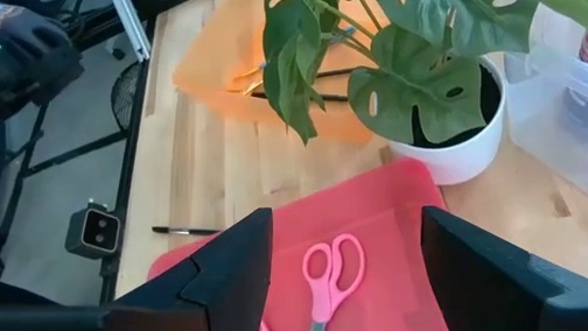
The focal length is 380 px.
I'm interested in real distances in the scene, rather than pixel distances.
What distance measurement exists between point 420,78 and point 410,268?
0.175 meters

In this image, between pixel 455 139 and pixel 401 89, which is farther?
pixel 455 139

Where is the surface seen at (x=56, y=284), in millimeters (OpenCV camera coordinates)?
(-1027, 519, 1705)

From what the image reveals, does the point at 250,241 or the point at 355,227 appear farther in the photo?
the point at 355,227

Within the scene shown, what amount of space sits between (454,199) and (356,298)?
12.0cm

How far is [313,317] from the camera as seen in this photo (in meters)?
0.320

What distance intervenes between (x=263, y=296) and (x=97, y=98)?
2.532 metres

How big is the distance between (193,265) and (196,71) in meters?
0.449

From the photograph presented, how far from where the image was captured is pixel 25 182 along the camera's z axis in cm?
219.2

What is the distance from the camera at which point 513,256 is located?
0.072 m

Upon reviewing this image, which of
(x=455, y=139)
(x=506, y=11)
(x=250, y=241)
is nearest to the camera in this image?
(x=250, y=241)

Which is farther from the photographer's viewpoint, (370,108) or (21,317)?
(370,108)

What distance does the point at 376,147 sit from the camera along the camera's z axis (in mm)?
381

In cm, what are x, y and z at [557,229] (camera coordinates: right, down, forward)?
(20.3, 4.9, 27.9)

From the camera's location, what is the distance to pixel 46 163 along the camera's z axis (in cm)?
219.4

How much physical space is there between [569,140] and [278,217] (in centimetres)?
22.5

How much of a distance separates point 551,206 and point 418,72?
7.14 inches

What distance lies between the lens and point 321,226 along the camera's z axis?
34.7 centimetres

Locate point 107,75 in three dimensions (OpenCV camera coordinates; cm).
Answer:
(-113.5, -55.4, 238.7)

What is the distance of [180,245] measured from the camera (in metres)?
0.426

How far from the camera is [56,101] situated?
2.487 metres

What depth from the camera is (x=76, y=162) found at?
6.815 feet

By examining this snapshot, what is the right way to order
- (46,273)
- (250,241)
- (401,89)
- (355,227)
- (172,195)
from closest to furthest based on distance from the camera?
(250,241) < (401,89) < (355,227) < (172,195) < (46,273)
